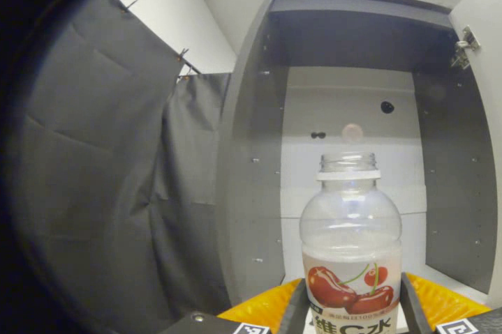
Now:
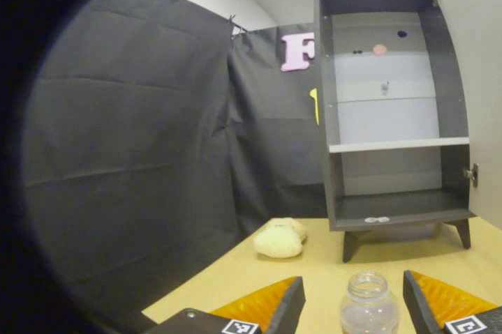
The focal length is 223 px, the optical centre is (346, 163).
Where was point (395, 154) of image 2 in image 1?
hidden
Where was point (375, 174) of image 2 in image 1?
hidden
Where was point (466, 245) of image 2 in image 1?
out of view
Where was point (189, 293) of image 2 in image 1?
out of view
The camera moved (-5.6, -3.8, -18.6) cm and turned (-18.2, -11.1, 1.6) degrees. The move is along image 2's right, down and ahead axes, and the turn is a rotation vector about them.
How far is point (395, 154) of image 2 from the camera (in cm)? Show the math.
In image 1: hidden, so can't triangulate
Depth by eye ≈ 79.7 cm
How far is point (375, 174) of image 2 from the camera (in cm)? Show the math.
In image 1: hidden, so can't triangulate
Depth by eye ≈ 81.1 cm
